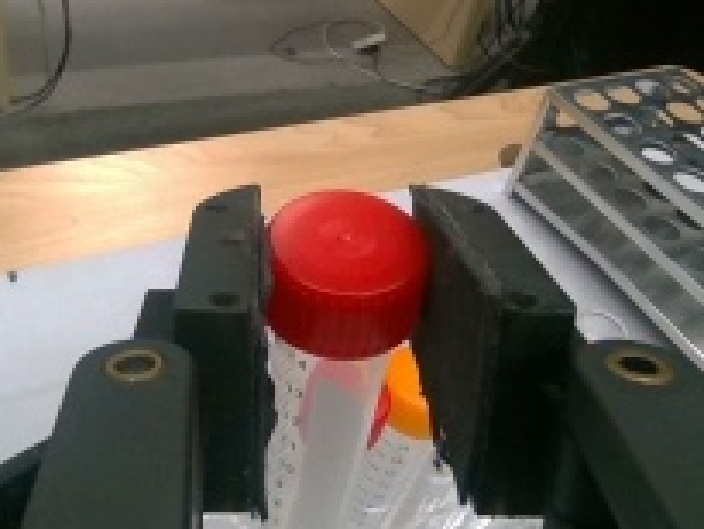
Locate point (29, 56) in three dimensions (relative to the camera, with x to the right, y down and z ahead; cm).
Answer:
(-77.8, -50.1, 170.2)

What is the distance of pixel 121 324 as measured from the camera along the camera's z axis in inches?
12.88

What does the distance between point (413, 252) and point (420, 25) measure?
2.130m

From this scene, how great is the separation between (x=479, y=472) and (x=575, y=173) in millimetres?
345

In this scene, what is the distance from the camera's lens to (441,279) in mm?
99

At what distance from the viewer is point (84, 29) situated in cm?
185.9

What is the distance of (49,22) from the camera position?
6.008 ft

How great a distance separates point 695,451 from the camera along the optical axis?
0.064m

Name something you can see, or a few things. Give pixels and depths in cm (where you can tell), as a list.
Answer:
- red cap (352, 279): 9.9 cm
- orange cap (406, 396)

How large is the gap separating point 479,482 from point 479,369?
0.046ft

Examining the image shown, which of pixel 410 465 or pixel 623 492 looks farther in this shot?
pixel 410 465

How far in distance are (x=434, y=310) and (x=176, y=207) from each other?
0.339 meters

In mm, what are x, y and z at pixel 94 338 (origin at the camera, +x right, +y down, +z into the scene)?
(-113, 32, 317)

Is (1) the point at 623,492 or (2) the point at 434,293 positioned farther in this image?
(2) the point at 434,293

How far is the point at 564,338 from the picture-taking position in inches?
3.24

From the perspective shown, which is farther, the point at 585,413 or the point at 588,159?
the point at 588,159

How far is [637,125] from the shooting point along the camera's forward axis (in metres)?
0.399

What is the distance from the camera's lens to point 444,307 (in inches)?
3.84
